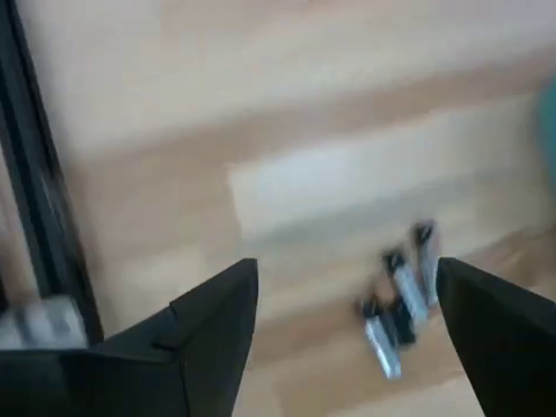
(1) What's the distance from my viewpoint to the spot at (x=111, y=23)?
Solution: Approx. 0.261 m.
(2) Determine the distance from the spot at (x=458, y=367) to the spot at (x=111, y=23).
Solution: Approx. 0.330 m.
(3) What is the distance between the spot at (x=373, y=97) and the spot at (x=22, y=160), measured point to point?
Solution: Approx. 0.227 m.
